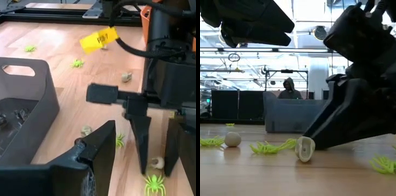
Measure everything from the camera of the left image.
Check which of point (39, 11) and the pale tan trinket at (156, 162) is farther from the camera.

point (39, 11)

Guess how far point (156, 158) is from the lens. Measure in m. No need to be exact. Leave out the unit.

0.22

distance camera point (40, 140)
Measure in m. No need to be exact. Leave out the unit.

0.27

What is the true 3D distance from the pale tan trinket at (156, 162) to point (13, 122)? Measure in m. No need to be exact. Leave out the unit.

0.23

Work out which of point (54, 55) and point (147, 175) is closer to the camera.

point (147, 175)

